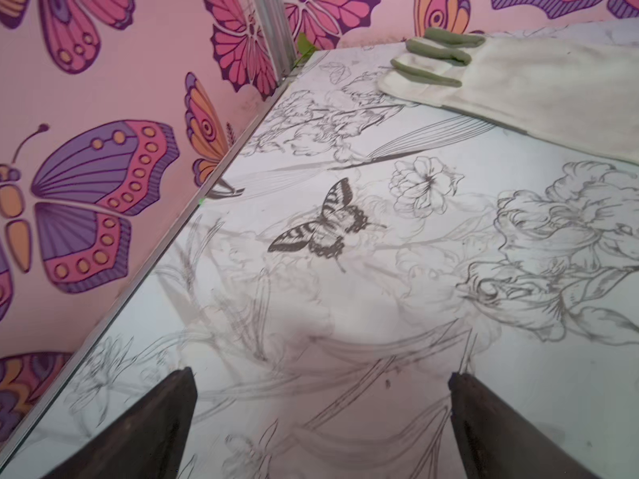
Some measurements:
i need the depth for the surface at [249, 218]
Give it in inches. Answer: ~9.6 in.
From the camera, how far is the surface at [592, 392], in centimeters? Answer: ~12.1 cm.
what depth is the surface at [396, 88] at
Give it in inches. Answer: ~11.6 in.
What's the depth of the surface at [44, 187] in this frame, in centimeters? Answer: ~22.4 cm.
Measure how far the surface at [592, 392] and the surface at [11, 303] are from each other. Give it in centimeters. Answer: ~38.1 cm.
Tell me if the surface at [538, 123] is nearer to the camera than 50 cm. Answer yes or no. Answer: Yes.
